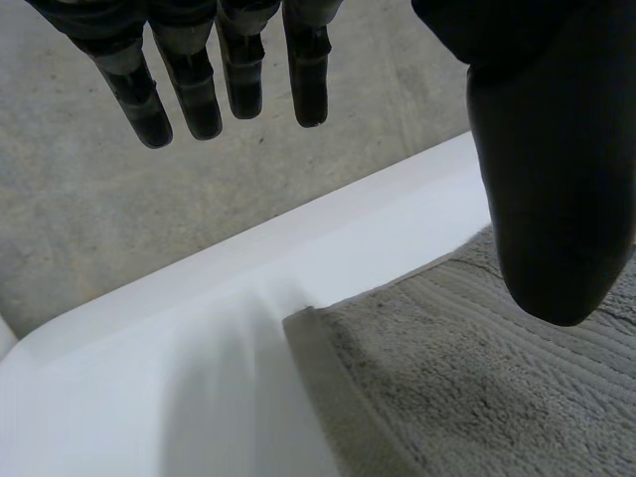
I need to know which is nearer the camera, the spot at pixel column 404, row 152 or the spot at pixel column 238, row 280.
the spot at pixel column 238, row 280
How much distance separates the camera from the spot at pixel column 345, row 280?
0.307 m
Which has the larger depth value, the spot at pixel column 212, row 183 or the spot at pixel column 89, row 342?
the spot at pixel column 212, row 183
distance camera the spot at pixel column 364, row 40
0.526 m
